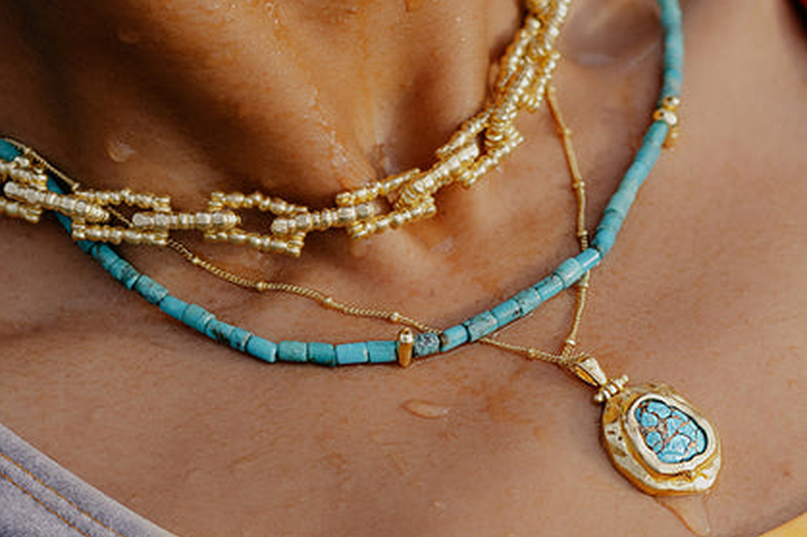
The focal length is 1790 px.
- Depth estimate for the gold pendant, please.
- 37.2 cm
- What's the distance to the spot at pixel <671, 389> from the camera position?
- 38.4 cm
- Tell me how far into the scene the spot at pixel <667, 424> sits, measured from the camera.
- 37.3 cm
